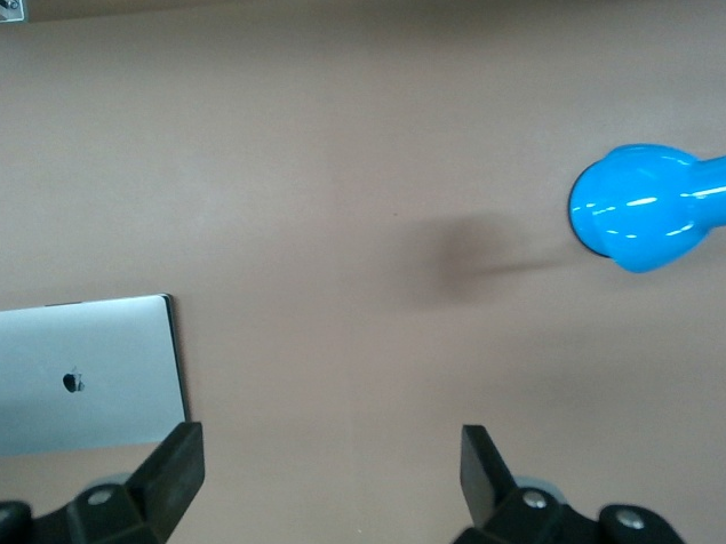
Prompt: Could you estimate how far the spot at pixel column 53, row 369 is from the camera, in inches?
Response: Roughly 24.7 inches.

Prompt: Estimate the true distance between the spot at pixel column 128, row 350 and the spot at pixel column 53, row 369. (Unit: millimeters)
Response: Roughly 115 millimeters.

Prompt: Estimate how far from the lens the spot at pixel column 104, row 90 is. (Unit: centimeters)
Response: Roughly 60.8 centimeters.

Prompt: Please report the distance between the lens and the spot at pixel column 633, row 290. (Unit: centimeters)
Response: Roughly 61.7 centimeters.

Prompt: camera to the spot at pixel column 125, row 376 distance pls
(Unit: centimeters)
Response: Roughly 62.7 centimeters.

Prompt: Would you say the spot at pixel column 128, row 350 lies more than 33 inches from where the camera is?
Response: No.

